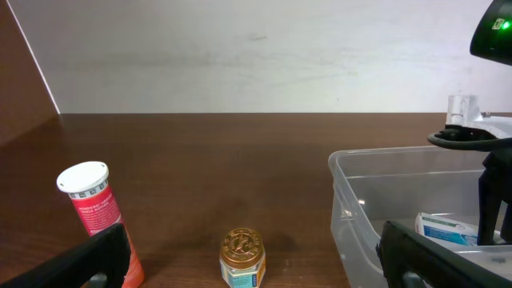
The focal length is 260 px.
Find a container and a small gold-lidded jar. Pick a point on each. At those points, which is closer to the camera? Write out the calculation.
Container: at (397, 182), depth ≈ 31.4 cm
Small gold-lidded jar: at (242, 250), depth ≈ 23.7 cm
Depths: 23.7 < 31.4
Closer to the camera: small gold-lidded jar
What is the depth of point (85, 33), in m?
0.590
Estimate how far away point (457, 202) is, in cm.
32.5
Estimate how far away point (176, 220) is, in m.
0.342
